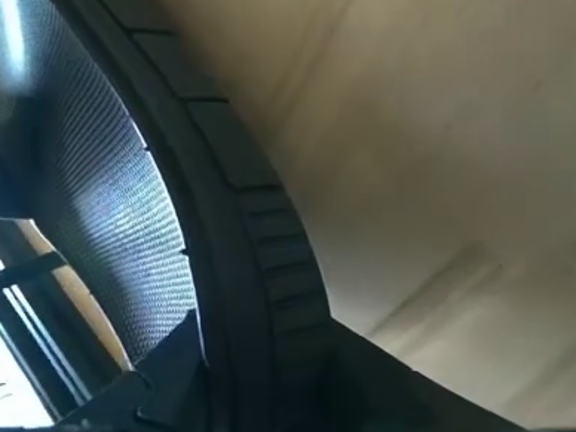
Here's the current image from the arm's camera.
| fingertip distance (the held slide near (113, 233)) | 7.5 centimeters |
